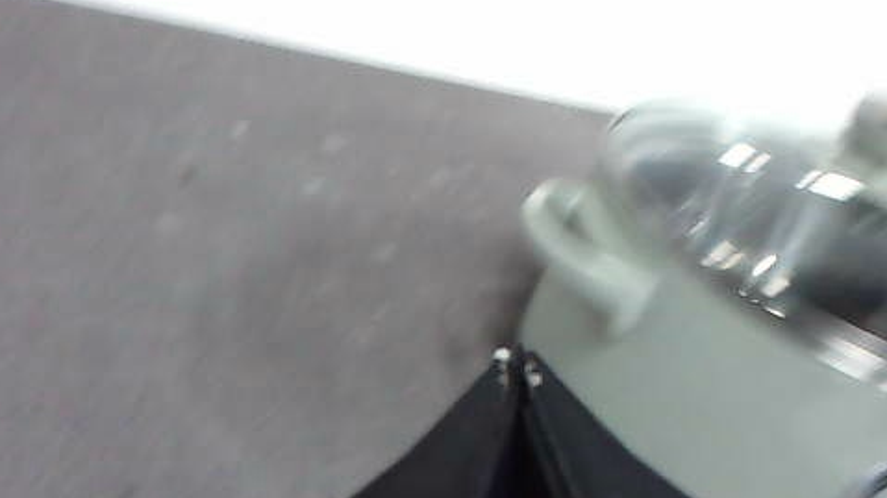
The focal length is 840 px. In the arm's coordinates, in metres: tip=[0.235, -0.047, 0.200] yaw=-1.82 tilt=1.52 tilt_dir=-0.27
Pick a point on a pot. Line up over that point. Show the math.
Pot: at (780, 376)
Going straight down, the gripper lands: below the image
Gap right in the image ≈ 0.112 m
Gap up in the image ≈ 0.130 m
Image right, in the arm's axes = (cos(yaw), sin(yaw)) = (cos(-1.82), sin(-1.82)) = (-0.247, -0.969)
Image up, in the arm's axes = (-sin(yaw), cos(yaw)) = (0.969, -0.247)
Move = gap right · image right + gap up · image up = 0.112 · (-0.247, -0.969) + 0.130 · (0.969, -0.247) = (0.098, -0.141) m
New position = tip + move = (0.235, -0.047) + (0.098, -0.141) = (0.333, -0.188) m
Length of the move = √(0.098² + (-0.141)²) = 0.172 m
Lined up to begin with (within 0.02 m)? 0.172 ≥ 0.02, so no
